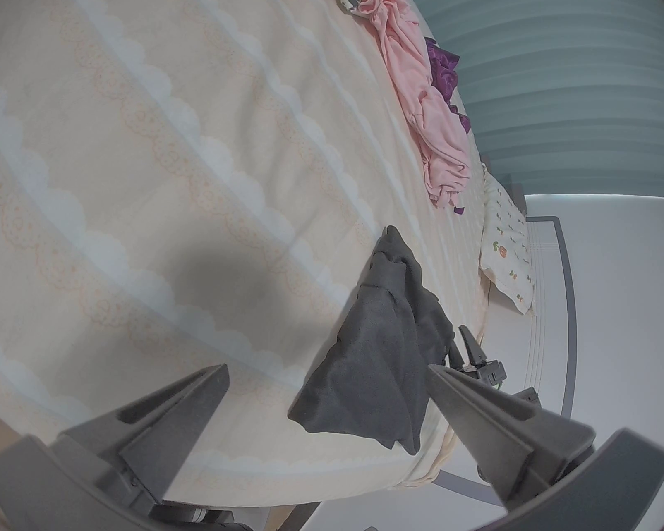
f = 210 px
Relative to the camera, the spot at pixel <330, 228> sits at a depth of 17 centimeters.
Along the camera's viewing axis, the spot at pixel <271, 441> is 13 centimeters out.
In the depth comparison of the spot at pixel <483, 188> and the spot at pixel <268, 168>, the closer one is the spot at pixel <268, 168>.
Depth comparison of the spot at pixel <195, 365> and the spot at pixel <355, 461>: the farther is the spot at pixel <355, 461>.
